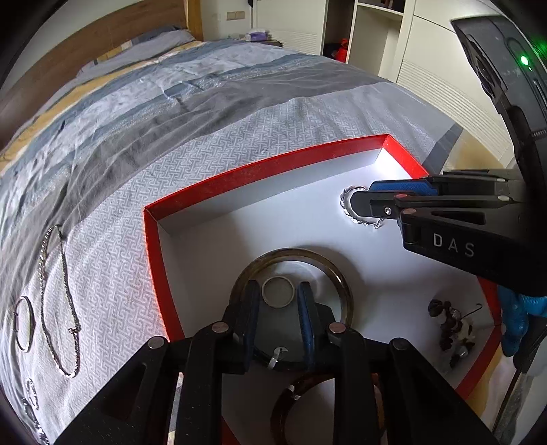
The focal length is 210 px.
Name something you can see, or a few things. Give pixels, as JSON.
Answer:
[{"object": "fine chain", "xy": [64, 301]}, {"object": "small smooth metal ring", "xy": [278, 292]}, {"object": "dark glossy bangle", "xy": [338, 277]}]

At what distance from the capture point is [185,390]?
0.149 ft

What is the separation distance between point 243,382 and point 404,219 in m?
0.118

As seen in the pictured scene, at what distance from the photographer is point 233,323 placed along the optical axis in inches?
3.28

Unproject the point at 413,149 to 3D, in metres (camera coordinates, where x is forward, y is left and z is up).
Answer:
(0.199, -0.161, 0.099)

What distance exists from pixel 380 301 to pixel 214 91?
0.365 m

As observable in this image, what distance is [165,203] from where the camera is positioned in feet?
0.370

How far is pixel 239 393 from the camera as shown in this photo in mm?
93

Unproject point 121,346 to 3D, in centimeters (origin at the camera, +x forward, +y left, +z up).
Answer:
(9.9, 10.7, -7.8)

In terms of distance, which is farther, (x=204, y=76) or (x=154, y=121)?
(x=204, y=76)

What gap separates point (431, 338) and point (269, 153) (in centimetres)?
20.5

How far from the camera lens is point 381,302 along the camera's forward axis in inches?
4.85

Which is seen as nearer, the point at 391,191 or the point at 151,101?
the point at 391,191

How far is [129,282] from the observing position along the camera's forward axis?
123 millimetres

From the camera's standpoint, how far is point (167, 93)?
0.996ft

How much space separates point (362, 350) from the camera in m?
0.064

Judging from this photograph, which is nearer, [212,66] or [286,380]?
[286,380]

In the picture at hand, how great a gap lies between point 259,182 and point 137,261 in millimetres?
108
